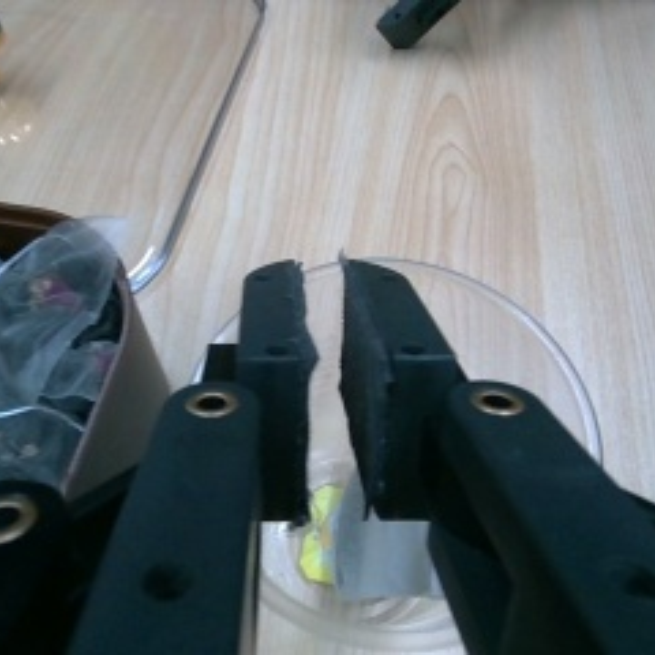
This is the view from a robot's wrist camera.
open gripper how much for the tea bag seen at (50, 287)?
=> I'd put it at 3.9 cm.
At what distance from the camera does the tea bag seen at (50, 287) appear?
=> Close to 16.1 cm.
